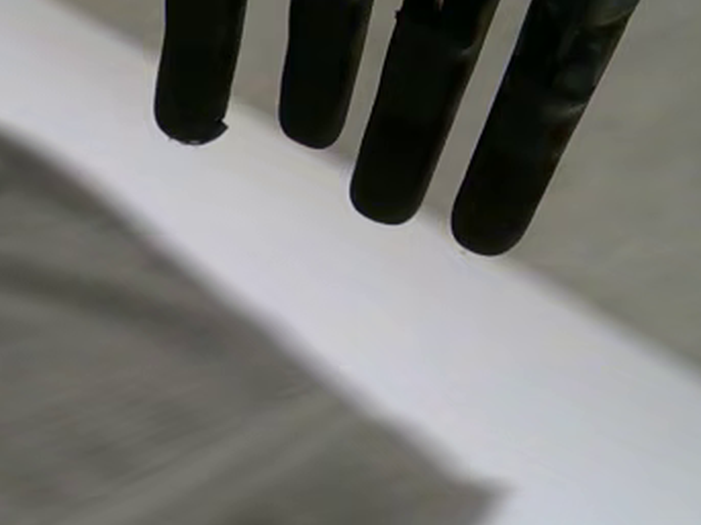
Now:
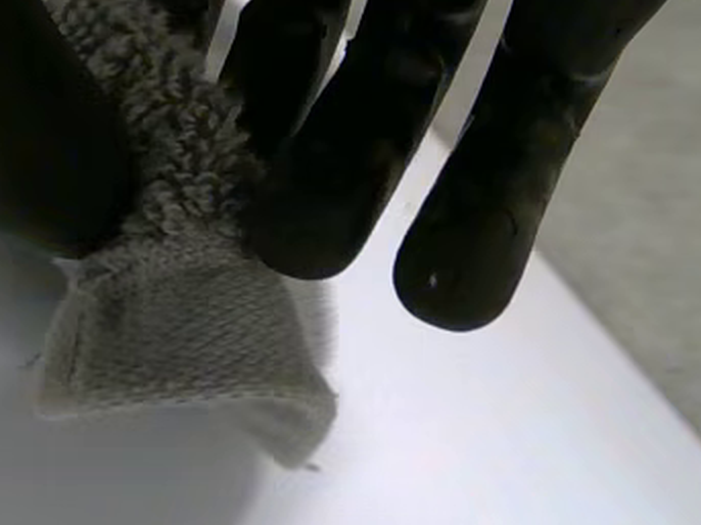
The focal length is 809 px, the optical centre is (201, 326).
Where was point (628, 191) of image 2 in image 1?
[618, 217]
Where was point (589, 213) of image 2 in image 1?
[592, 245]
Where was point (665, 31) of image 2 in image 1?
[599, 80]
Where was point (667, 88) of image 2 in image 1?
[619, 125]
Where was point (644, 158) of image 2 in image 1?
[622, 186]
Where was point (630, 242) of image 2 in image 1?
[636, 259]
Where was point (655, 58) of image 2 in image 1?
[599, 104]
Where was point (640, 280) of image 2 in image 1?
[658, 289]
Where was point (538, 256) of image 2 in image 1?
[561, 294]
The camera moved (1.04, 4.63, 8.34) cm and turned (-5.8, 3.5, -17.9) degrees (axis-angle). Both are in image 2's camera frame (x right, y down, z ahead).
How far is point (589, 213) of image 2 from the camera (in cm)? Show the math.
Same point in image 1: (592, 245)
Lens distortion: small
With the camera's turn undone = (592, 245) rotated by (5.8, -3.5, 17.9) degrees = (554, 281)
Shift in y = 281 - 213 = 68 px
Pixels from centre = 281 - 326 = -45 px
Depth = (focal length * move down - pixels from centre * move ahead) / shift = (809 * 4.63 - (-45) * 8.34) / 68 = (3745.67 - (-375.3)) / 68 = 4120.97 / 68 = 60.6 cm
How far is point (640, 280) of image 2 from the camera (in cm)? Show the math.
Same point in image 1: (658, 289)
Lens distortion: small
With the camera's turn undone = (658, 289) rotated by (5.8, -3.5, 17.9) degrees = (598, 341)
Shift in y = 341 - 280 = 61 px
Pixels from centre = 341 - 326 = 15 px
Depth = (focal length * move down - pixels from centre * move ahead) / shift = (809 * 4.63 - 15 * 8.34) / 61 = (3745.67 - 125.1) / 61 = 3620.57 / 61 = 59.4 cm
